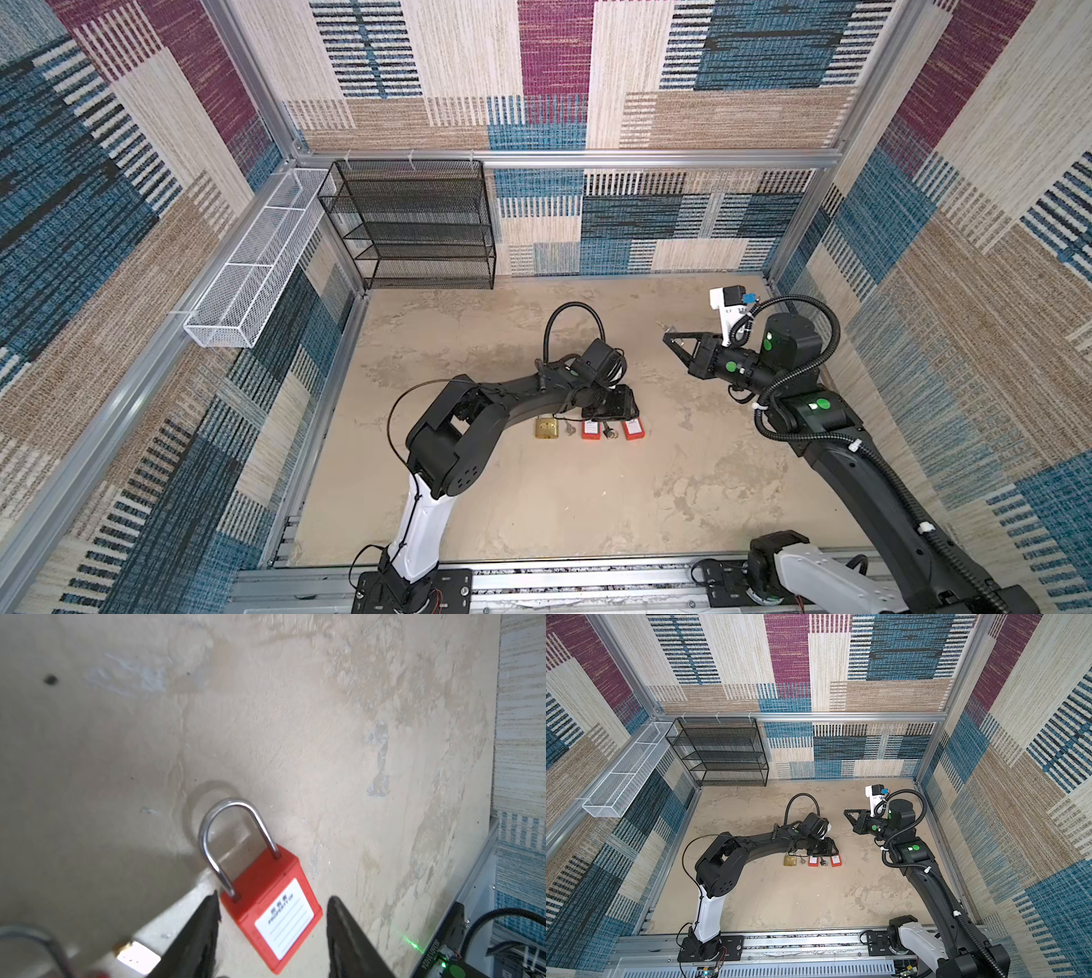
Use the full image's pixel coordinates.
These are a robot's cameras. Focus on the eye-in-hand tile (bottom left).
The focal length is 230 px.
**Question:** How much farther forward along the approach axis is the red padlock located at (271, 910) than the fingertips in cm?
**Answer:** 1.0

